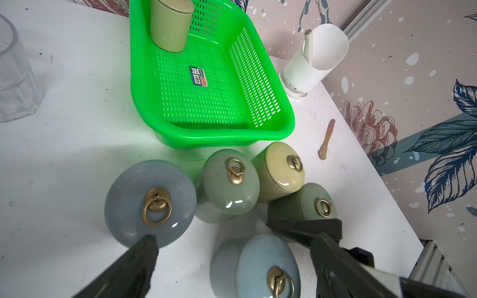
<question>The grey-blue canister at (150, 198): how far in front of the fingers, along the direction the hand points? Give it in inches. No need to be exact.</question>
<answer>2 inches</answer>
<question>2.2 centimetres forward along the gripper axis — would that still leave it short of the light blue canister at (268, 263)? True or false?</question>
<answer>true</answer>
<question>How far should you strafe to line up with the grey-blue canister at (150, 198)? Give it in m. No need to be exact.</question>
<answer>0.08 metres to the left</answer>
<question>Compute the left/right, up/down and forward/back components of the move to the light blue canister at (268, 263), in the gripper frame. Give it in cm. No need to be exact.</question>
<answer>3 centimetres to the right, 9 centimetres down and 4 centimetres forward</answer>
